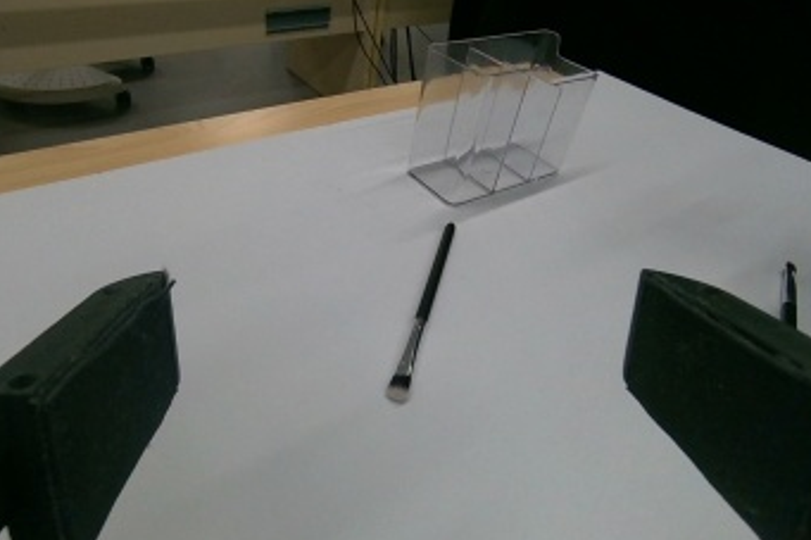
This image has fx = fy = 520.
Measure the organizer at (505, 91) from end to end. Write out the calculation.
Actual size ≈ 12.5 cm
Edges: (491, 193), (516, 33)
Apparent size = sqrt((516 - 491)^2 + (193 - 33)^2) = 162 px
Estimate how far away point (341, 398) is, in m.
0.251
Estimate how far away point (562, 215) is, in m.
0.391
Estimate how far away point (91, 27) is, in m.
1.252
